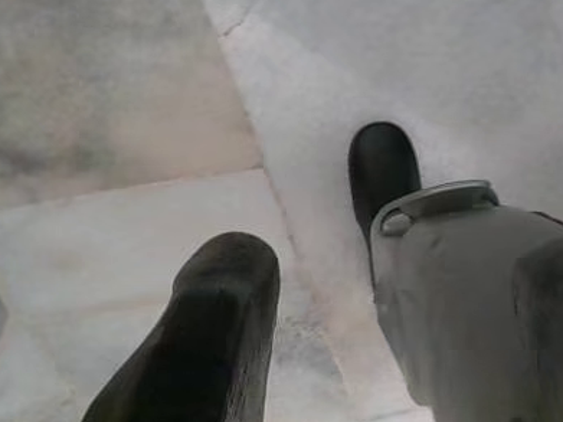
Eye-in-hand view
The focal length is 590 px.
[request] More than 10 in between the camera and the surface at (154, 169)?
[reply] Yes.
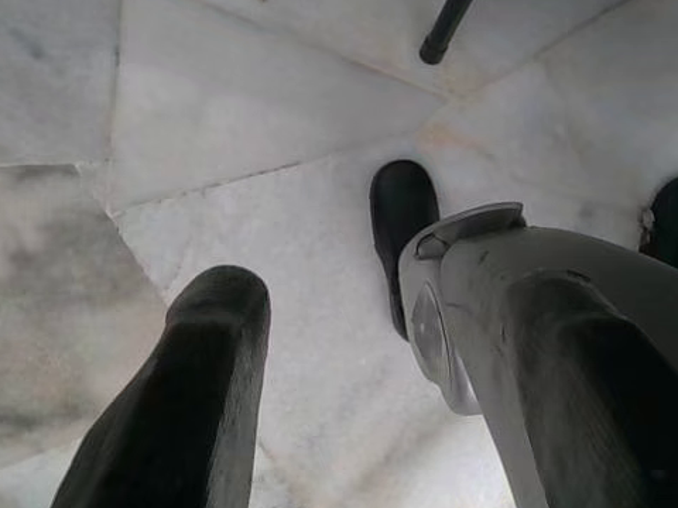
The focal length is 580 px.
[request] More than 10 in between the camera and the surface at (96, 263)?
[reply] Yes.
